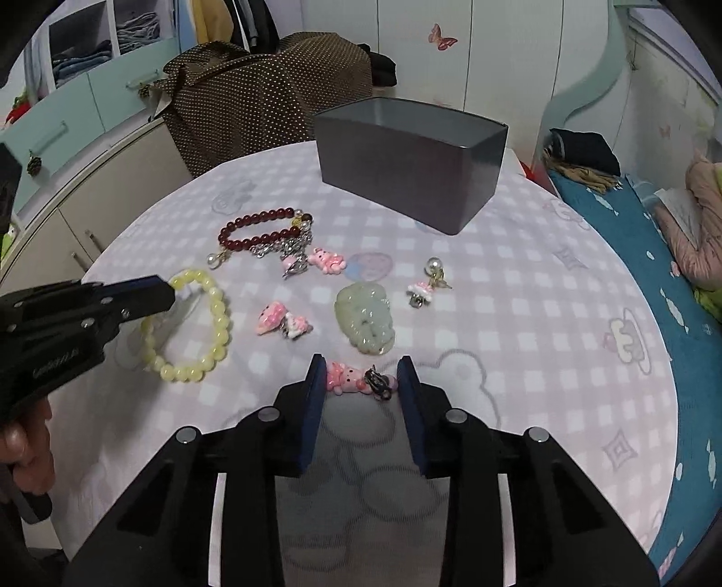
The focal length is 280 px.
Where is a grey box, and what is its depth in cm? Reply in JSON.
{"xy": [427, 161], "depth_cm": 16.2}
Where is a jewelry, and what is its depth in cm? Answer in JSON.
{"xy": [292, 241], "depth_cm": 19.3}
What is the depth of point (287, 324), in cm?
14.5
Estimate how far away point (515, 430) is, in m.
0.10
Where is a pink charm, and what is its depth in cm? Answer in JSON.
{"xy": [327, 262], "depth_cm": 17.5}
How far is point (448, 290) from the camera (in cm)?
16.0
